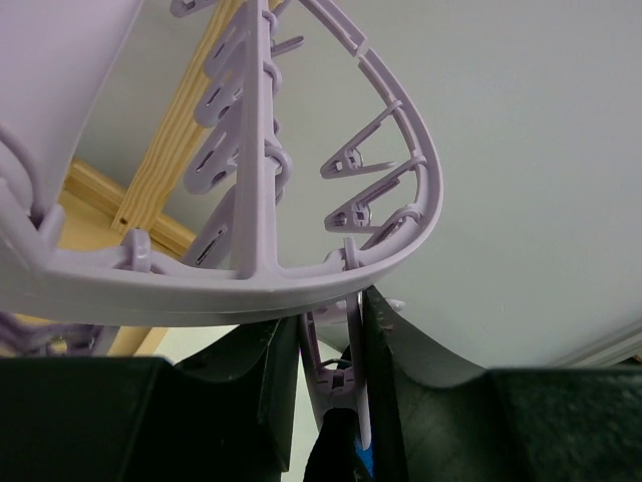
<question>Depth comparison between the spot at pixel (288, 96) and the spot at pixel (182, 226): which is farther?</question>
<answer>the spot at pixel (182, 226)</answer>
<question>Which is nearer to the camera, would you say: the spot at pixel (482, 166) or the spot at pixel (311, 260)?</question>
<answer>the spot at pixel (482, 166)</answer>
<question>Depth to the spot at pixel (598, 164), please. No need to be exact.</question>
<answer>504 millimetres</answer>
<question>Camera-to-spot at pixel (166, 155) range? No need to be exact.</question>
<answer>473 millimetres</answer>
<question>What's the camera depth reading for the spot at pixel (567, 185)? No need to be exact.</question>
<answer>524 millimetres</answer>
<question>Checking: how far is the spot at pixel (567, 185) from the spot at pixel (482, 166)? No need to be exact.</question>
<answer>120 millimetres</answer>
